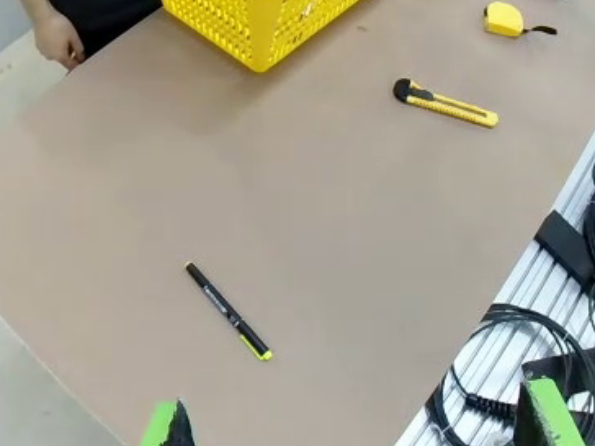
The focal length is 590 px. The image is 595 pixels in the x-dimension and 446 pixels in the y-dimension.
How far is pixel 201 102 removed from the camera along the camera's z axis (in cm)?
73.2

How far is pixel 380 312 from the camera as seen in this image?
2.052ft

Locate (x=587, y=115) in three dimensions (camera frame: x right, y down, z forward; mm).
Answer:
(426, -159, 791)

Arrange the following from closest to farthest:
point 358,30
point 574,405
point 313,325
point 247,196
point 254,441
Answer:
1. point 254,441
2. point 313,325
3. point 247,196
4. point 574,405
5. point 358,30

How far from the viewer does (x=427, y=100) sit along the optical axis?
2.469 ft

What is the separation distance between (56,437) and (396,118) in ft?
3.81

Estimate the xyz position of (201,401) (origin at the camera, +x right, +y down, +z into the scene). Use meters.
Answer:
(-0.096, 0.177, 0.568)

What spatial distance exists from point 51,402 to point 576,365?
1.23 metres

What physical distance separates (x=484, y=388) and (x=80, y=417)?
1051 mm

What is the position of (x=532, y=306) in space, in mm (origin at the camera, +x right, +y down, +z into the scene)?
(339, 121, 807)

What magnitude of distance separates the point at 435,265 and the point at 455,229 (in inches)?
2.19

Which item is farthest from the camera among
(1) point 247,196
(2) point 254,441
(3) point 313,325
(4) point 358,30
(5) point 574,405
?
(4) point 358,30

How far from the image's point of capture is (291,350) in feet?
1.97

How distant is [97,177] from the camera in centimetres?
67.1

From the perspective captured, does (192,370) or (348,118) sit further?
(348,118)

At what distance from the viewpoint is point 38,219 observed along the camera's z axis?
2.096ft

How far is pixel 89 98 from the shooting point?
0.72m

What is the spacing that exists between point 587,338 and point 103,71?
0.78m

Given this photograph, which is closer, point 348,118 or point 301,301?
point 301,301

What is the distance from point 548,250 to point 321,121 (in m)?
0.41

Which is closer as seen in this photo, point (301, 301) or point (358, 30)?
point (301, 301)

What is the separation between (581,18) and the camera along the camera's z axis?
896 mm

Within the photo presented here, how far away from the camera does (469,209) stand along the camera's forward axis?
696mm
